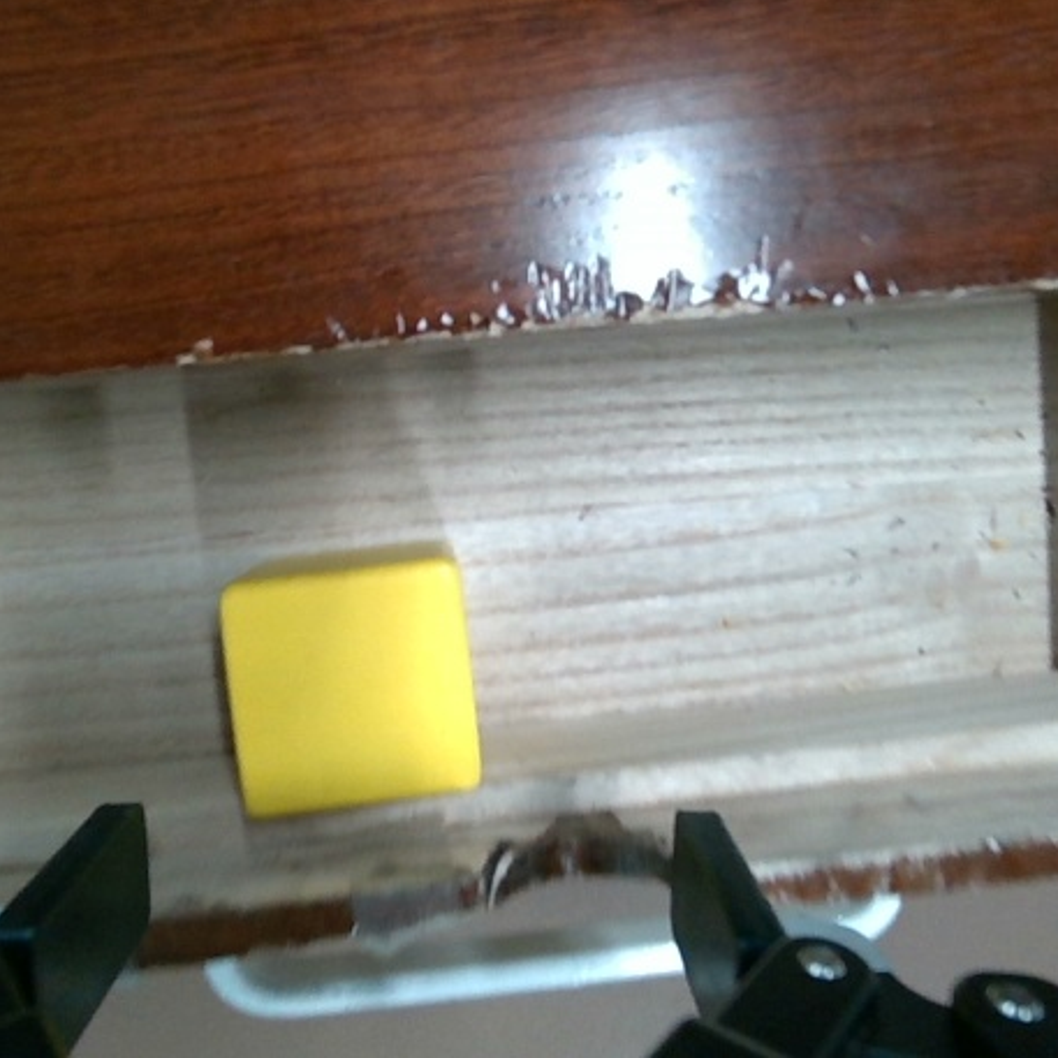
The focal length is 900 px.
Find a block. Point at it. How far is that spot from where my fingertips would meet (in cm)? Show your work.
Where the fingertips would meet: at (419, 832), depth ~ 16.4 cm
Block: at (353, 681), depth ~ 18.1 cm
Ahead = object depth - fingertip depth = 18.1 - 16.4 = 1.7 cm
Right of the fingertips ~ -1.4 cm
Down from the fingertips ~ -2.4 cm
Distance = sqrt(ahead**2 + right**2 + down**2) = sqrt(1.7**2 + (-1.4)**2 + (-2.4)**2) = 3.3 cm
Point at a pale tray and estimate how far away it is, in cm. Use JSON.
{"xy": [774, 572], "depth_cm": 23.3}
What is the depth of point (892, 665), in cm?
23.7
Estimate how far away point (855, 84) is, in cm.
14.5
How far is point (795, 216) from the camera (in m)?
0.14
